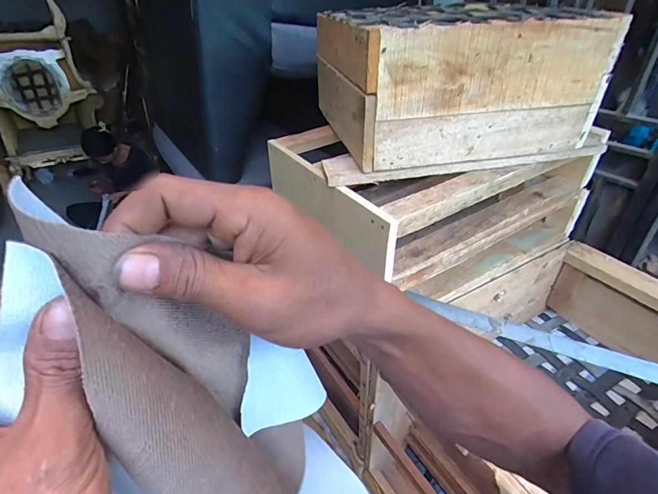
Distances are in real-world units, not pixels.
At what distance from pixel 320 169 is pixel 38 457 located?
2.312 feet

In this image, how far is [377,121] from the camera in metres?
0.687

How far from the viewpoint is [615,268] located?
936mm

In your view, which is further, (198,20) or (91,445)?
(198,20)

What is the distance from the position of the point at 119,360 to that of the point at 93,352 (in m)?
0.010

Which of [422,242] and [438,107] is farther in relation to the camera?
[422,242]

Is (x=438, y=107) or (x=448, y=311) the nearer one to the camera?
(x=438, y=107)

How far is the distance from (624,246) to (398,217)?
31.27 inches

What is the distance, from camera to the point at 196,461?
17.3cm

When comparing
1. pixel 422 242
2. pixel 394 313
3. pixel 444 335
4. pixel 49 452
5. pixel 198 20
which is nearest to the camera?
pixel 49 452

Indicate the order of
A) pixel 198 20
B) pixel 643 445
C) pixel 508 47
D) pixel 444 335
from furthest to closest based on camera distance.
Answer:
pixel 198 20, pixel 508 47, pixel 643 445, pixel 444 335

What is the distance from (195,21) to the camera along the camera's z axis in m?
1.022

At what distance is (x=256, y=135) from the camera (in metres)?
1.287

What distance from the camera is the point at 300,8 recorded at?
1103 millimetres

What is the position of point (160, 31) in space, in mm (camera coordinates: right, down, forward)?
(-604, -771, 1345)

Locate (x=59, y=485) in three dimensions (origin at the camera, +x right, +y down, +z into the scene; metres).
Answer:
(-0.097, 0.085, 0.133)

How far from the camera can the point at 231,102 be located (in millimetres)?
1182

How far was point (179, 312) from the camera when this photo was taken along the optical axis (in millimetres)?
182

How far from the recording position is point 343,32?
74.4 cm

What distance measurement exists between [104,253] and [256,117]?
4.014ft

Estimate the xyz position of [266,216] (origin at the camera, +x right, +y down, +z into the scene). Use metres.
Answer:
(-0.028, -0.014, 0.170)

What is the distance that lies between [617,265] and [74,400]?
113.1cm

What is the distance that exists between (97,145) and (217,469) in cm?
233.7
